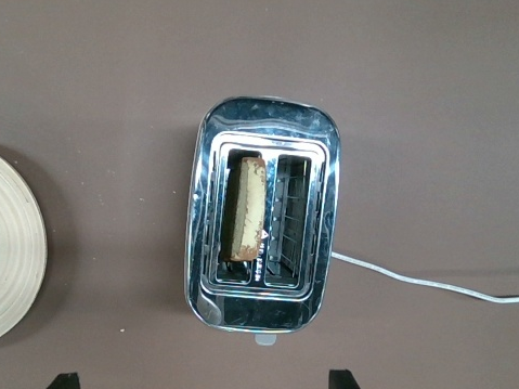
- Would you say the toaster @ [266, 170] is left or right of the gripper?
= right
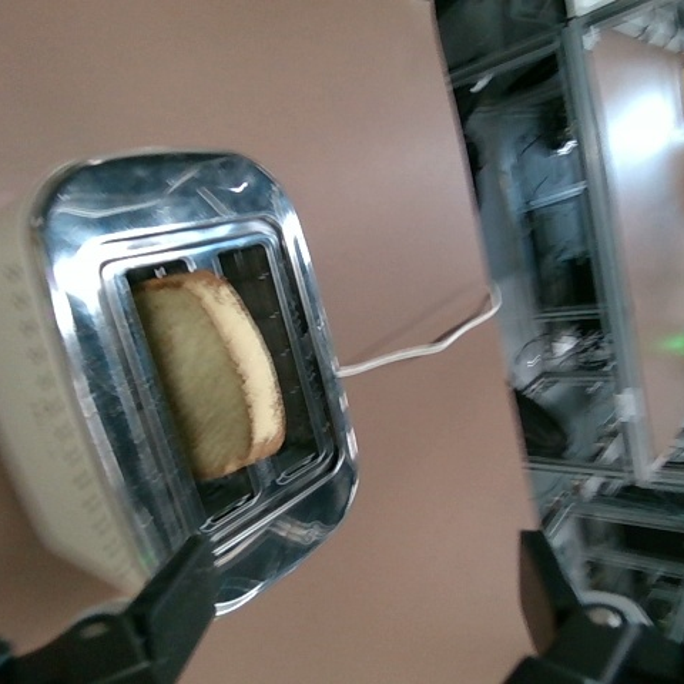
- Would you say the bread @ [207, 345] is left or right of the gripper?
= left
